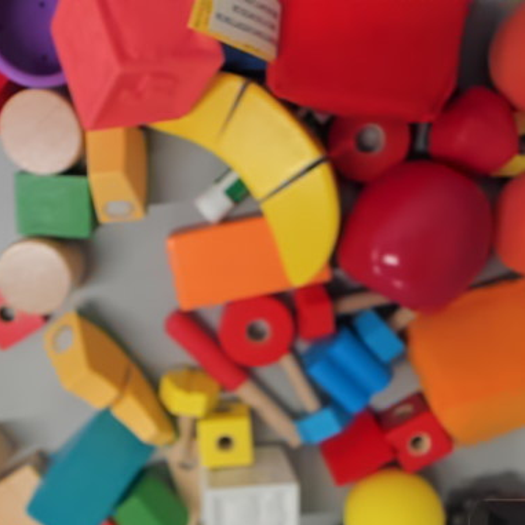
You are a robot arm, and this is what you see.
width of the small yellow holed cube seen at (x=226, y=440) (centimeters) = 3.3
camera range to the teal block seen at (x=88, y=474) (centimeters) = 43.4
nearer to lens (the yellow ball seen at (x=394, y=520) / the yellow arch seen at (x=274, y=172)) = yellow arch
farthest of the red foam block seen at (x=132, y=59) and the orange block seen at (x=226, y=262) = orange block
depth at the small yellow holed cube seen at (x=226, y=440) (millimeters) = 445
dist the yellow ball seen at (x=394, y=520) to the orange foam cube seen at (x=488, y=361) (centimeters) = 10.8
